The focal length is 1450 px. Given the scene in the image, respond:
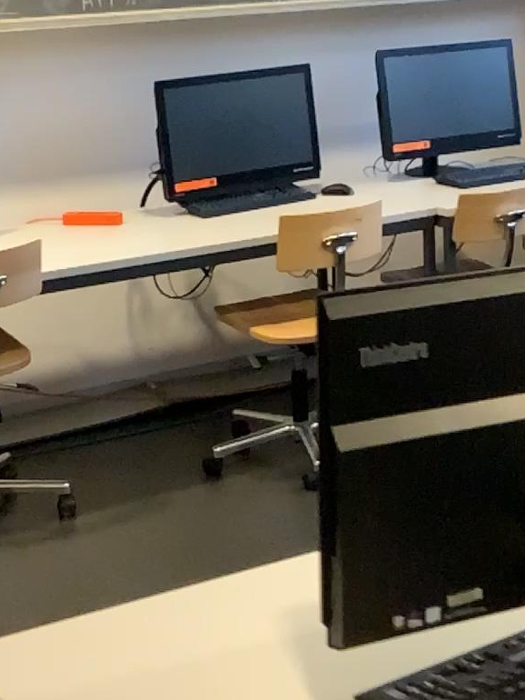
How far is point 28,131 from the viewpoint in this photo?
479 centimetres

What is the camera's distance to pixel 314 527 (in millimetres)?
1585

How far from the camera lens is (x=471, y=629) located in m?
1.71

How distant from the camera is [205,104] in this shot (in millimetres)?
4647

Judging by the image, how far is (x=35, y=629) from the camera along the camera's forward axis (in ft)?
6.07

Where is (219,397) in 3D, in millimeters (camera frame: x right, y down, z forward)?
(-146, 158, 4991)

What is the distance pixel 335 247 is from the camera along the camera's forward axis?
165 inches

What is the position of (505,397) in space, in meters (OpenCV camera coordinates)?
(0.26, 0.05, 1.59)

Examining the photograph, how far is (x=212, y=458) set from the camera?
457 cm

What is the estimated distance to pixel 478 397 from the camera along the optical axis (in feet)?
5.18

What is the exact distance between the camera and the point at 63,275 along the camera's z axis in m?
4.11
